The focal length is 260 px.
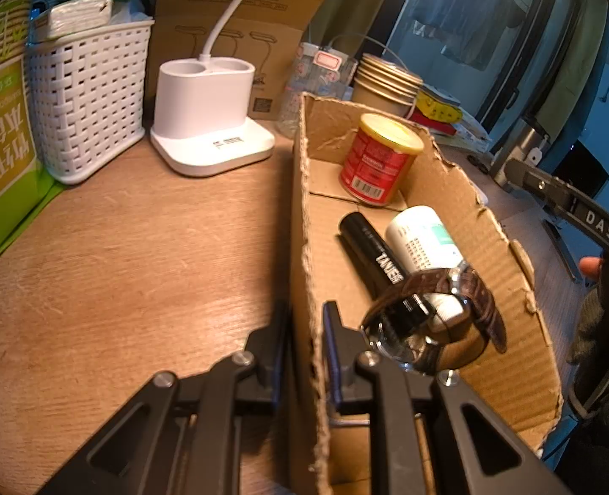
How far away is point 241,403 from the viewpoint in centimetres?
6.5

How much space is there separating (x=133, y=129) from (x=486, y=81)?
1.826 m

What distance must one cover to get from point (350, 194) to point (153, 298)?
16.9 cm

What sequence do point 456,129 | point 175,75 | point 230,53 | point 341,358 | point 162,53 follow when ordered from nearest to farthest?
point 341,358
point 175,75
point 162,53
point 230,53
point 456,129

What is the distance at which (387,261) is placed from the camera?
14.9 cm

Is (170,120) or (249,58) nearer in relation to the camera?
(170,120)

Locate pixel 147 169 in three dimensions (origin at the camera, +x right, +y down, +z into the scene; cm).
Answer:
(-12.6, -6.3, 17.5)

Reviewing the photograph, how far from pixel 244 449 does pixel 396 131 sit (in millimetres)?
227

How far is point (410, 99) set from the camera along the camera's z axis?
9.07 inches

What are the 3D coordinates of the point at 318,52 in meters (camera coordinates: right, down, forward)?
(0.014, -0.176, 0.188)

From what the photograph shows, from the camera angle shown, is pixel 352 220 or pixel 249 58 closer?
pixel 352 220

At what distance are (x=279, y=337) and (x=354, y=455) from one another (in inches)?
2.97

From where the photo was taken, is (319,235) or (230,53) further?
(230,53)

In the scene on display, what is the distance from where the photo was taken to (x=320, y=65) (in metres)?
0.197

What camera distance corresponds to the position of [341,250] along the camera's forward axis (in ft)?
0.582

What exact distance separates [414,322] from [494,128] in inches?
52.62

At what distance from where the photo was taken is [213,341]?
116 mm

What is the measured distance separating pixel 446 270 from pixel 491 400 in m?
0.091

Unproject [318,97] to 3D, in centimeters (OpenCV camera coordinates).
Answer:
(1.2, -12.7, 19.5)

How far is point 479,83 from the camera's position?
112.5cm

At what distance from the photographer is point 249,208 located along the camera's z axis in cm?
17.9

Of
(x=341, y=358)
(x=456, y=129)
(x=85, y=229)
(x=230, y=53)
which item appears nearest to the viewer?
(x=341, y=358)

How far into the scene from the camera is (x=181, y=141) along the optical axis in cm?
18.8
